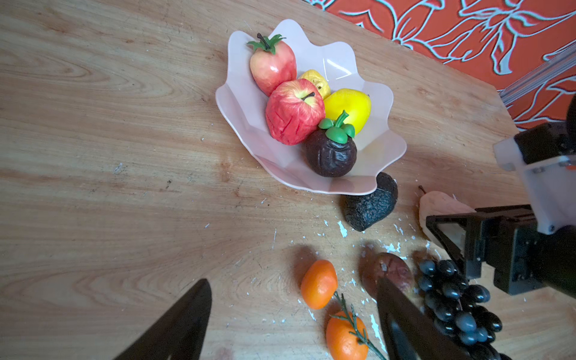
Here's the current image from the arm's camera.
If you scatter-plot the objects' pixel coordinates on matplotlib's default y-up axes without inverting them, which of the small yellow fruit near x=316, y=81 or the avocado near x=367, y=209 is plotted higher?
the avocado
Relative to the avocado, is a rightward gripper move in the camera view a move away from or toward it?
toward
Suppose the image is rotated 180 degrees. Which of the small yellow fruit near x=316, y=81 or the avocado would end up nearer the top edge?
the avocado
